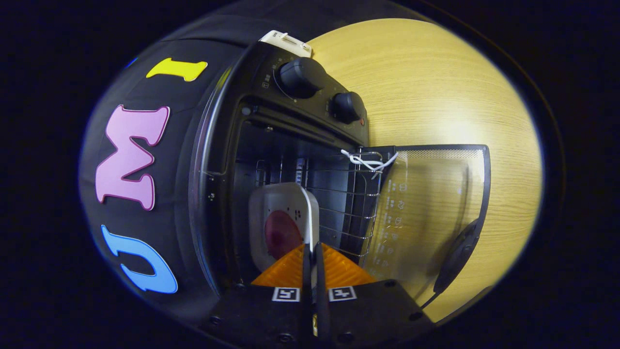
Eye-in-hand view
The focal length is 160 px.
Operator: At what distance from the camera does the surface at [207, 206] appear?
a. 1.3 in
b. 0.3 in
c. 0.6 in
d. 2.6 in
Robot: d
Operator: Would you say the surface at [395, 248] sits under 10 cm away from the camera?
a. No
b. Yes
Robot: a
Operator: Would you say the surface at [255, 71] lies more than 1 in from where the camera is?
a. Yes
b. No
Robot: a
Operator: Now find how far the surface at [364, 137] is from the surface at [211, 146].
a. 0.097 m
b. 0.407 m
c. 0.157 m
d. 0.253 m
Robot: c
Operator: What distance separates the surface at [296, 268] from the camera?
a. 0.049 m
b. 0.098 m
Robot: b
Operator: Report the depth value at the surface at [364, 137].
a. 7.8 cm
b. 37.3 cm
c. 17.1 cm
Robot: c
